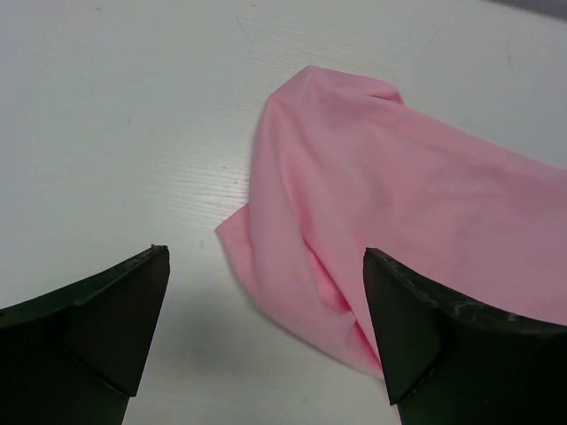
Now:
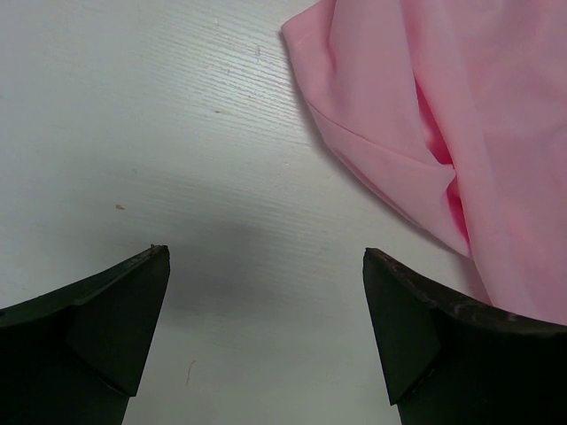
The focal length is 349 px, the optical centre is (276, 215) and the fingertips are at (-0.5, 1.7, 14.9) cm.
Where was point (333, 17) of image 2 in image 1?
[249, 217]
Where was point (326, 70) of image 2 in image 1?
[249, 256]
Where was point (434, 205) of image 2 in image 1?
[342, 345]
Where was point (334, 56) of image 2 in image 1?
[252, 244]
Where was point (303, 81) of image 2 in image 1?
[234, 266]
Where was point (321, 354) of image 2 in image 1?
out of view
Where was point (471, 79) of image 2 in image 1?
[357, 244]
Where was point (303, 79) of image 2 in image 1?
[234, 265]
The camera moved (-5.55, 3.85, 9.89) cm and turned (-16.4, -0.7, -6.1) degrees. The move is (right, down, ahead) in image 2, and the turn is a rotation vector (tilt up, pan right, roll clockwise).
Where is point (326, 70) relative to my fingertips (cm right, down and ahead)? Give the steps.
Match in image 1: (249, 256)
Lens distortion: small
Corrected for the turn = (249, 256) rotated by (16.4, 0.7, 6.1) degrees = (254, 153)
Disparity in y = 153 − 70 = 83 px
Pixels from centre = 153 − 215 = -62 px
Depth = (focal length × move down − pixels from centre × move ahead) ÷ disparity = (349 × 3.85 − (-62) × 9.89) ÷ 83 = (1343.65 − (-613.18)) ÷ 83 = 1956.83 ÷ 83 = 23.6 cm
Right of the camera = (x − centre x) × depth ÷ focal length = (326 − 276) × 23.6 ÷ 349 = 3.4 cm
Down from the camera = (y − centre y) × depth ÷ focal length = (70 − 215) × 23.6 ÷ 349 = -9.8 cm
Offset = (right, down, depth) − fingertips = (3.4, -9.8, 23.6) − (-0.5, 1.7, 14.9) = (3.9, -11.5, 8.7) cm
Between the fingers? no
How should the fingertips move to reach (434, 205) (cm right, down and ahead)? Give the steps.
Match in image 1: (342, 345)
Lens distortion: small
Corrected for the turn = (342, 345) rotated by (16.4, 0.7, 6.1) degrees = (334, 246)
Disparity in x = 334 − 434 = -100 px
Pixels from centre = 334 − 276 = 58 px
Depth = (focal length × move right − pixels from centre × move ahead) ÷ disparity = (349 × (-5.55) − 58 × 9.89) ÷ (-100) = (-1936.95 − 573.62) ÷ (-100) = -2510.57 ÷ (-100) = 25.1 cm
Right of the camera = (x − centre x) × depth ÷ focal length = (434 − 276) × 25.1 ÷ 349 = 11.4 cm
Down from the camera = (y − centre y) × depth ÷ focal length = (205 − 215) × 25.1 ÷ 349 = -0.7 cm
Offset = (right, down, depth) − fingertips = (11.4, -0.7, 25.1) − (-0.5, 1.7, 14.9) = (11.9, -2.4, 10.2) cm
Between the fingers? no
